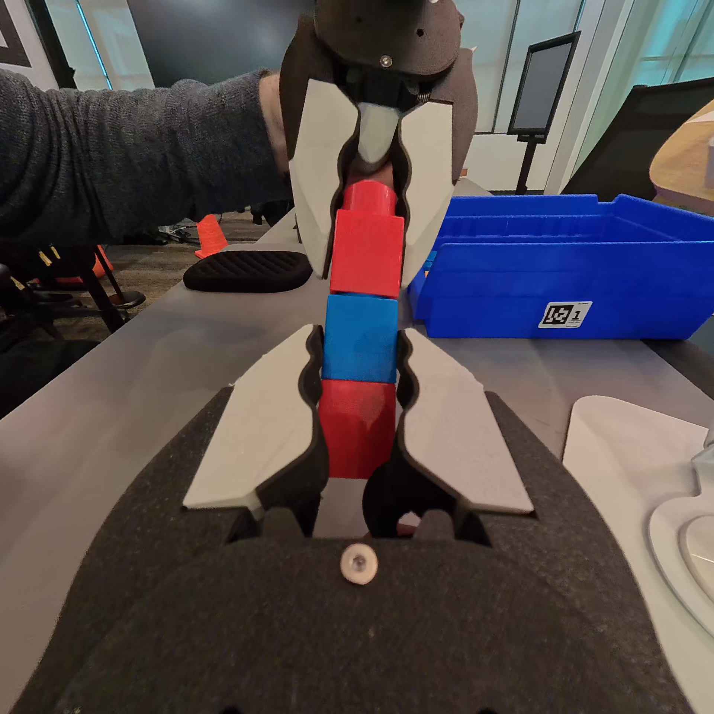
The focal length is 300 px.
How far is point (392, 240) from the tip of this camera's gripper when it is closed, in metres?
0.045

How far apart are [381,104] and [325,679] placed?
0.220m

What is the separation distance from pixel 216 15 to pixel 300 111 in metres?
3.979

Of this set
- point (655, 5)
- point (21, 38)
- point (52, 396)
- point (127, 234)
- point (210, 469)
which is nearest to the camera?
point (210, 469)

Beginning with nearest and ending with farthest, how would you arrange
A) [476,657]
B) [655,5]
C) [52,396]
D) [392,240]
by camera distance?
[476,657] < [392,240] < [52,396] < [655,5]

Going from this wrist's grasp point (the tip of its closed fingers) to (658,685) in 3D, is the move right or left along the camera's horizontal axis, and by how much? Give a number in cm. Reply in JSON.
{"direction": "right", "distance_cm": 4.0}

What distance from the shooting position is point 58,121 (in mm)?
229

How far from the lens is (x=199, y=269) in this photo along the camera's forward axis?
17.52 inches

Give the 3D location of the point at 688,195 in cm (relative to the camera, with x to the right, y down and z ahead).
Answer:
(15.5, -7.5, 14.0)

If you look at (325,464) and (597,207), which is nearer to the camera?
(325,464)

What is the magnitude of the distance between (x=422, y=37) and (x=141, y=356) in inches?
13.32

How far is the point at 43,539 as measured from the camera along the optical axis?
0.170 m

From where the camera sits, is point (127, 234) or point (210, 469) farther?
point (127, 234)

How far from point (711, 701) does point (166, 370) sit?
15.12 inches

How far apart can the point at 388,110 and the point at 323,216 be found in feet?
0.277

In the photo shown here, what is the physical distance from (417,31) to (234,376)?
0.872 feet

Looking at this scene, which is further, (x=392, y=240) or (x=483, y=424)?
(x=392, y=240)

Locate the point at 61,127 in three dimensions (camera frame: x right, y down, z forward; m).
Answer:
(-0.226, -0.175, 0.229)

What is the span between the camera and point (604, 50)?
3377 mm

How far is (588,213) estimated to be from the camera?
41.3 cm

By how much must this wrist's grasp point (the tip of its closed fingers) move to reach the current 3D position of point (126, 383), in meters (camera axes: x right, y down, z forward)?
(-0.212, 0.035, 0.133)

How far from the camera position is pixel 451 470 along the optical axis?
0.224 ft

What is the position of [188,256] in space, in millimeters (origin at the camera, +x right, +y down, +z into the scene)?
(-1528, -908, 2715)

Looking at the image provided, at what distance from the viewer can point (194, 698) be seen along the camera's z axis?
3.7cm

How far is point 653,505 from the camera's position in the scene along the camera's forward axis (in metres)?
0.175

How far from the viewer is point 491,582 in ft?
0.155

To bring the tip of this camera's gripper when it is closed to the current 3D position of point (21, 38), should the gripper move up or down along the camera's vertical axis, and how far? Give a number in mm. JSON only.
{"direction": "up", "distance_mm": 464}
